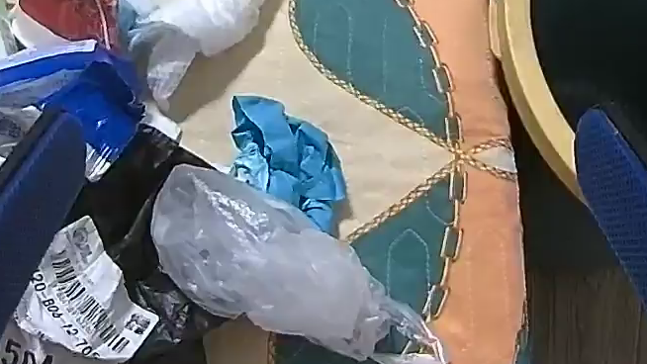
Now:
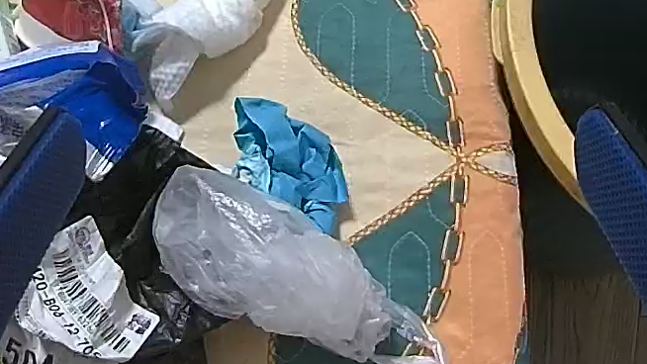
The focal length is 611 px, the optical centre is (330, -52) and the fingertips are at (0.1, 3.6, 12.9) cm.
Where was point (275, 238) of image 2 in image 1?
[272, 237]
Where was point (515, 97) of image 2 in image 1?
[514, 94]
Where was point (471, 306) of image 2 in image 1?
[471, 303]
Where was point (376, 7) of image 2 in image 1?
[373, 4]
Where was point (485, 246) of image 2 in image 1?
[484, 244]
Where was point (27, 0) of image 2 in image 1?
[24, 0]
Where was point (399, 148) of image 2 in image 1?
[397, 146]
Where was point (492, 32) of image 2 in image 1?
[490, 28]
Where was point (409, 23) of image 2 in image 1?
[406, 19]
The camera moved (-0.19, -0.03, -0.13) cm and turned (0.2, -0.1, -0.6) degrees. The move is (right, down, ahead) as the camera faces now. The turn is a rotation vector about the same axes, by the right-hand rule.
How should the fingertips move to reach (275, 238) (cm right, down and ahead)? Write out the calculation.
Match in image 1: (272, 237)
Lens distortion: too large to triangulate
Depth ≈ 19.8 cm
Right of the camera ≈ -1.9 cm
Down from the camera ≈ 10.3 cm
Offset = (right, down, depth) − fingertips = (-1.9, 10.3, 19.8) − (0.1, 3.6, 12.9) = (-2.0, 6.7, 6.9) cm
If I closed now, would that point be between the fingertips? no
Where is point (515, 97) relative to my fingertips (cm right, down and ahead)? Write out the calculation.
Match in image 1: (514, 94)
Lens distortion: small
Corrected for the turn = (514, 94) rotated by (-0.2, 0.1, 0.6) degrees = (514, 98)
Parallax in x = 514 − 515 = -1 px, too small to triangulate
Depth ≈ 28.3 cm
Right of the camera ≈ 9.1 cm
Down from the camera ≈ 7.3 cm
Offset = (right, down, depth) − fingertips = (9.1, 7.3, 28.3) − (0.1, 3.6, 12.9) = (9.0, 3.7, 15.4) cm
If I closed now, would that point be between the fingertips? no
